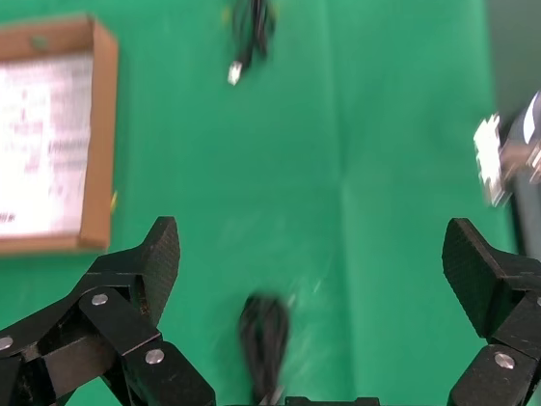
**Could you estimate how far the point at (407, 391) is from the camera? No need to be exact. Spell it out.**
three hundred fifty-nine millimetres

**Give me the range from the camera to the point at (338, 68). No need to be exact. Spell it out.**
four hundred twenty-five millimetres

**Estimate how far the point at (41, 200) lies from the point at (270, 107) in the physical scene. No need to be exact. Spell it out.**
two hundred sixty-one millimetres

